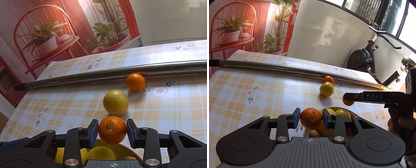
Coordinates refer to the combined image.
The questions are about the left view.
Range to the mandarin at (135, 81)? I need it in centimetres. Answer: Around 26.2 cm.
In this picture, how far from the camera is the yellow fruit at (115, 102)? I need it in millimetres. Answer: Around 228 mm.
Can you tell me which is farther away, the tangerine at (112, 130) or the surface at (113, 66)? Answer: The surface at (113, 66).
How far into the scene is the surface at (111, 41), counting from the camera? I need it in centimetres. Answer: Around 103.9 cm.
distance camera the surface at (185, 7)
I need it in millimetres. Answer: Around 940 mm.
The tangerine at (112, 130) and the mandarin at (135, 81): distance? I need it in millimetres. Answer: Around 153 mm.
